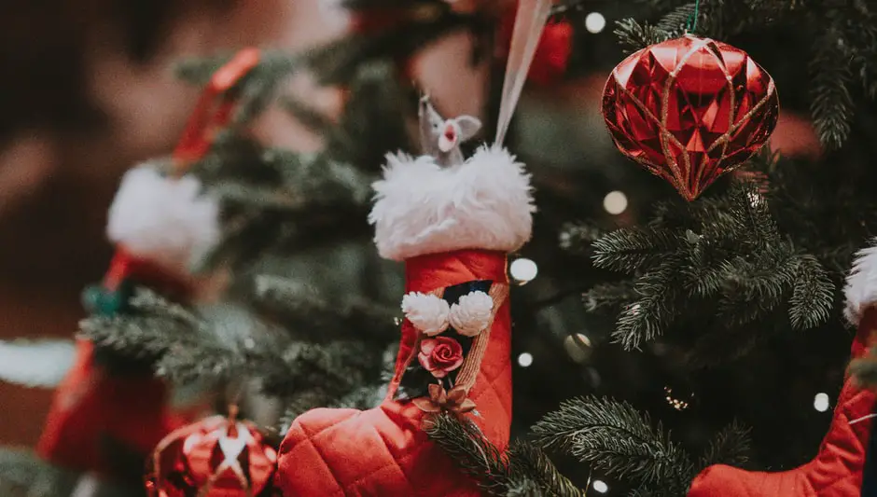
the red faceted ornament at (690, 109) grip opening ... 3.0 inches
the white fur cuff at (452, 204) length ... 3.2 inches
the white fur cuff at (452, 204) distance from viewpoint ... 21.7 inches
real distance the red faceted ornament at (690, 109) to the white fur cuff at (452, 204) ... 4.9 inches
